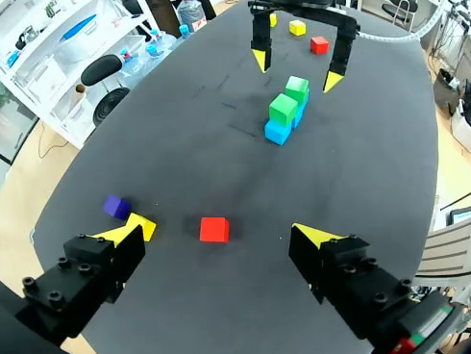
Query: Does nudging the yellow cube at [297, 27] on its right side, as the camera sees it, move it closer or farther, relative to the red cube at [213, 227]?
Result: Closer.
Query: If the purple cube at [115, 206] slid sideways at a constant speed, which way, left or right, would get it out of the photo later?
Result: Right.
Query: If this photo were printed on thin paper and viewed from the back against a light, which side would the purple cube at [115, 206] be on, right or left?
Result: Right.
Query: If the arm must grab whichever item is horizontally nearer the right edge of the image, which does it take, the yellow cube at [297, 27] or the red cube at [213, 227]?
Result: The yellow cube.
